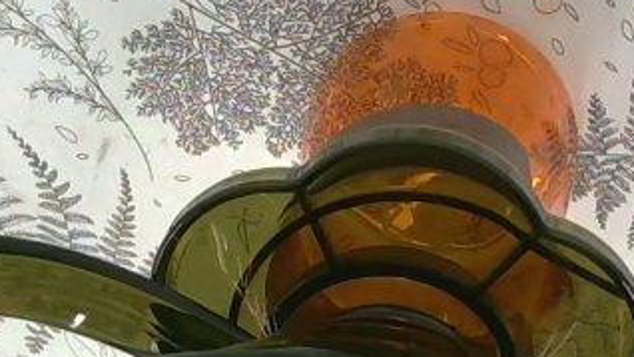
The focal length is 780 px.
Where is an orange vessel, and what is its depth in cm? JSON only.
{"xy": [435, 78], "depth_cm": 25.5}
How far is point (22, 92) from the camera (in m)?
0.274
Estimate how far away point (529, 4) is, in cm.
24.3
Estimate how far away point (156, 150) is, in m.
0.279
